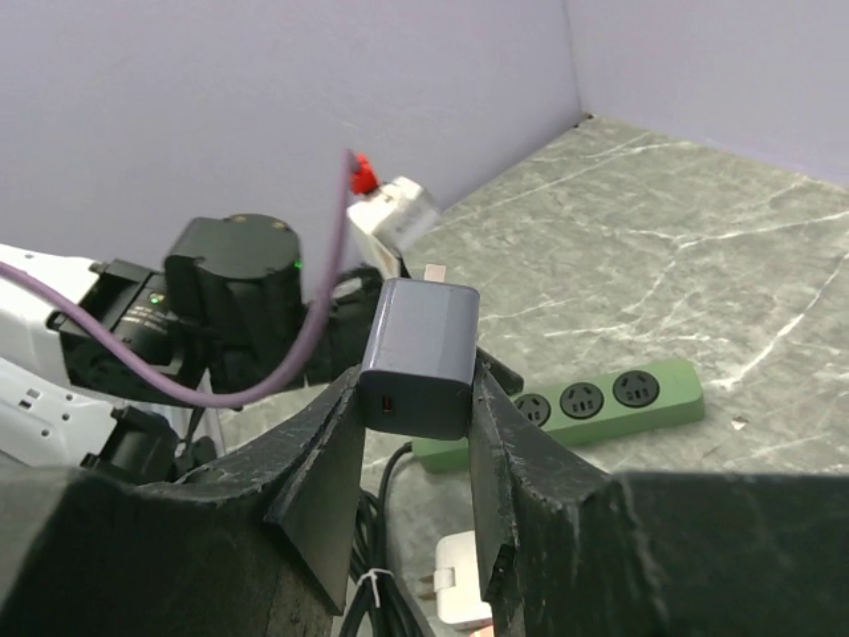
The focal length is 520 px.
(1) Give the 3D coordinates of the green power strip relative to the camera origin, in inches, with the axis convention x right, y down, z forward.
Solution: (7.0, 2.5, 16.4)
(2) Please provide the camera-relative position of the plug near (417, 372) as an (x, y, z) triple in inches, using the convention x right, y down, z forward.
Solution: (-0.2, 0.5, 5.0)
